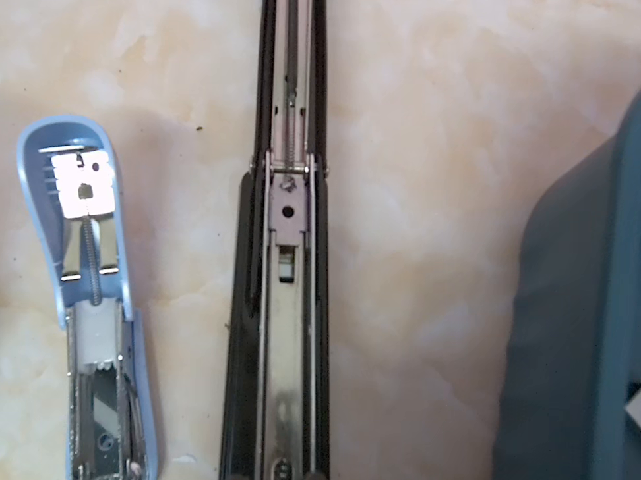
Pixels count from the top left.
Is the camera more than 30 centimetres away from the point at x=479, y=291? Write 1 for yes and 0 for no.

0

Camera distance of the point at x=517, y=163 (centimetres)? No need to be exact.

19 centimetres.

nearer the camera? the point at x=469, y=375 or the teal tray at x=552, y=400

The teal tray at x=552, y=400.

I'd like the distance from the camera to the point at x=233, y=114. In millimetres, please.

173 millimetres.

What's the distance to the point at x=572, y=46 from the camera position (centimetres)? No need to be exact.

20 centimetres.

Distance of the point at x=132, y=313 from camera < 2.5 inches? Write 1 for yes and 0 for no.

0

